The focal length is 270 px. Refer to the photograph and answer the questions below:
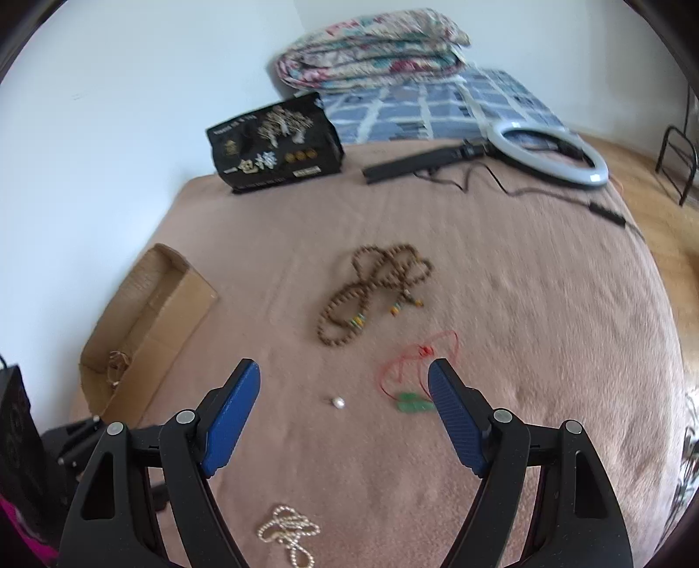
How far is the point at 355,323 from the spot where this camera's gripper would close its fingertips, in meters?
0.125

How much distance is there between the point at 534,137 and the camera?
38.1cm

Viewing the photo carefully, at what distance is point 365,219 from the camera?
0.344 m

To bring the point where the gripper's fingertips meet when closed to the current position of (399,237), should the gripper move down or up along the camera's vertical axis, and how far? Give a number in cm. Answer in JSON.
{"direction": "up", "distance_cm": 10.0}

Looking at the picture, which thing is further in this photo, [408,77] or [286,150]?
[408,77]

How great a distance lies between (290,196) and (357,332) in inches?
11.25

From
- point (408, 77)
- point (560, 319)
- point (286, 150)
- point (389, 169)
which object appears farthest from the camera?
point (408, 77)

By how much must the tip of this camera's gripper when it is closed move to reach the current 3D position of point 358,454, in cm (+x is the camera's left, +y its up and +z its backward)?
(-1.1, -9.6, -5.9)

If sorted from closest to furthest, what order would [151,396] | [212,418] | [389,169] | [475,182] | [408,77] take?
[212,418], [151,396], [475,182], [389,169], [408,77]

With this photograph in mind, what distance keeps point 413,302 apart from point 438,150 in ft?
0.878

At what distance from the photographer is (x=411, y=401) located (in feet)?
0.665

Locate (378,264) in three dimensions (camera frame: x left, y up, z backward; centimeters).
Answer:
(-3.7, 2.8, -29.1)

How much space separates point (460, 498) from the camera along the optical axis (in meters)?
0.145

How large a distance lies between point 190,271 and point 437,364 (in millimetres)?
290

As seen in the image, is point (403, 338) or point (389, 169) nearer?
point (403, 338)

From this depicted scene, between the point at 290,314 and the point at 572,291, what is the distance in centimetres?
30.8

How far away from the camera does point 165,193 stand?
1.828 ft

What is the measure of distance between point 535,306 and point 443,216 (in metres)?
0.160

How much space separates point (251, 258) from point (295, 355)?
17.3cm

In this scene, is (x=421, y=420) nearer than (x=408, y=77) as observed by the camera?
Yes

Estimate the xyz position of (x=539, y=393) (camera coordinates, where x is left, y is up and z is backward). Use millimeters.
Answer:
(-165, -87, -171)

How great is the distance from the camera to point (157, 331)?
0.844 ft

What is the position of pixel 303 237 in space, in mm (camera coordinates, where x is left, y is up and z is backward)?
(55, 72, -357)

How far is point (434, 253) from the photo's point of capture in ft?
0.932

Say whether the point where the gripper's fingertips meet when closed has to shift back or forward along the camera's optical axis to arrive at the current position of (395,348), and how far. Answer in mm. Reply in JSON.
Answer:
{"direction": "forward", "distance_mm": 105}

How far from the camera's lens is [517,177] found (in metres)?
0.323

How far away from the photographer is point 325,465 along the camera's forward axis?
0.188 meters
